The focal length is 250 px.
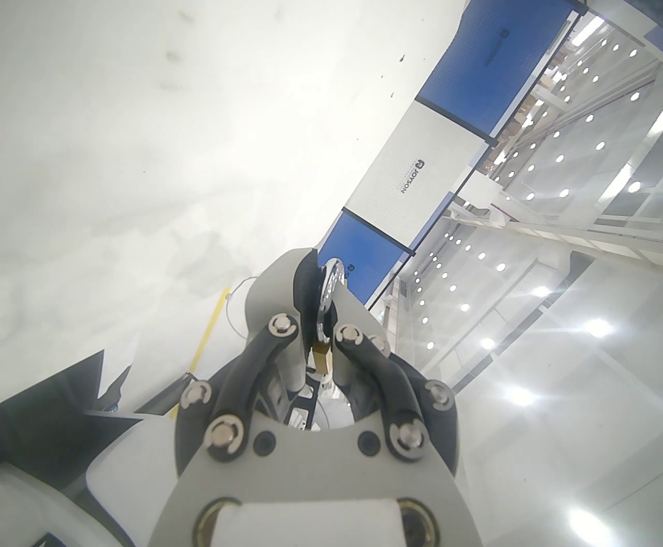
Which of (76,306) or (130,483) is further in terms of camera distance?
(130,483)

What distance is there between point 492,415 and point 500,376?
0.866 meters

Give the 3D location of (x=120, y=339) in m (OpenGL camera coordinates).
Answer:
(-0.182, -0.060, -0.216)

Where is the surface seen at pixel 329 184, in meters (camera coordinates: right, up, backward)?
(0.014, 0.162, -0.446)

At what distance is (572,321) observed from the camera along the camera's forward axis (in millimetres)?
4552

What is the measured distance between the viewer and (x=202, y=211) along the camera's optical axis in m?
0.199

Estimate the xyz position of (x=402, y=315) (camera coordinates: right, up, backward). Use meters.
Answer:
(3.000, -1.544, -9.122)

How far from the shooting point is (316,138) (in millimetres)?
288

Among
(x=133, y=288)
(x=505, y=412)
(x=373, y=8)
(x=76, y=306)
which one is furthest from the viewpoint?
(x=505, y=412)

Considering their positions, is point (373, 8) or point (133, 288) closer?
point (133, 288)

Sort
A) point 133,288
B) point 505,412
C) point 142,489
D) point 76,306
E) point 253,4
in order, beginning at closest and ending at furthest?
point 253,4
point 76,306
point 133,288
point 142,489
point 505,412

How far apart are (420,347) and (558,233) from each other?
15.771ft

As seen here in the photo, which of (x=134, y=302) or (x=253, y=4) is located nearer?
(x=253, y=4)

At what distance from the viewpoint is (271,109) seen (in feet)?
0.623

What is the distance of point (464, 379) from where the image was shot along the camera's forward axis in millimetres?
6291

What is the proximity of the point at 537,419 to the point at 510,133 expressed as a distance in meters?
7.786

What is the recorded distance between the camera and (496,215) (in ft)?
23.590

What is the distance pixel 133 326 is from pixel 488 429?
710.0 cm

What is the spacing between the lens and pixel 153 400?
78.12 inches

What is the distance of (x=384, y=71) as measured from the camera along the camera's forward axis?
32.4 centimetres

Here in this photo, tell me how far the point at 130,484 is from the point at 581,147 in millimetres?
8954

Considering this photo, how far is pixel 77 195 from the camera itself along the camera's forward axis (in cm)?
11.1

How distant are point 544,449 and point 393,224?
5.017m
